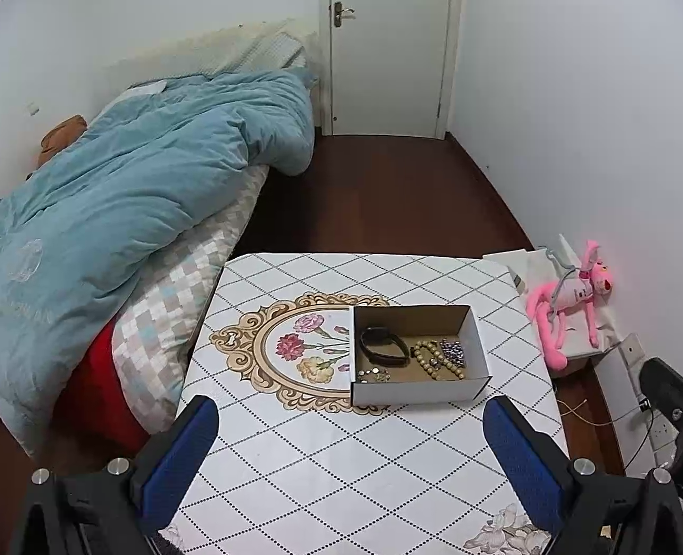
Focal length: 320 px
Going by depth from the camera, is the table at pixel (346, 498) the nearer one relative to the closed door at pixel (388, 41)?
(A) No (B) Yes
(B)
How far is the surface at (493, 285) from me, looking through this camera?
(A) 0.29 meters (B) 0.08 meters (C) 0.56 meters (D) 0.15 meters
(C)
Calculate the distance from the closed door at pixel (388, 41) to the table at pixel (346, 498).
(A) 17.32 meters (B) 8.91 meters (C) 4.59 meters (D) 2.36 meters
(D)
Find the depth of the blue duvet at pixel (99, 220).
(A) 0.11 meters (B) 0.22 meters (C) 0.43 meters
(C)
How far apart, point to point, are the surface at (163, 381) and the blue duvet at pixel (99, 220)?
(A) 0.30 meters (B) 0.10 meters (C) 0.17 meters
(A)
